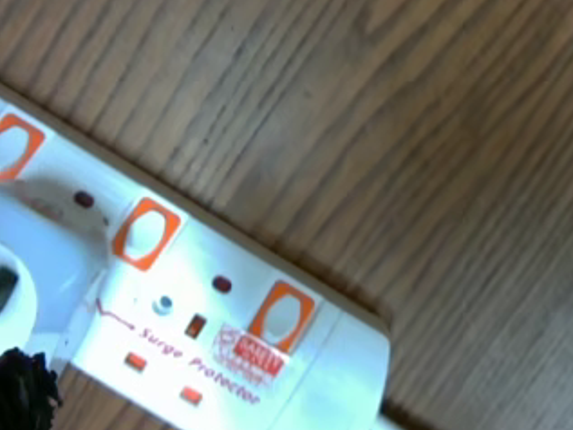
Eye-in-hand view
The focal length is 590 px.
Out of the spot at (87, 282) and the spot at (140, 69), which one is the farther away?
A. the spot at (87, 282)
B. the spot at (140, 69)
B
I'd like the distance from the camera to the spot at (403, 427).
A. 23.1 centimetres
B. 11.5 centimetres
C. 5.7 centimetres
A
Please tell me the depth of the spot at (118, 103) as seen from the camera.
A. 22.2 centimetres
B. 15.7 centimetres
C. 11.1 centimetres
A
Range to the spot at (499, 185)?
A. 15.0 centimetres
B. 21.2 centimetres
B
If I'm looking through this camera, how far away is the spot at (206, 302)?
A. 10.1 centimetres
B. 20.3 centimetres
B
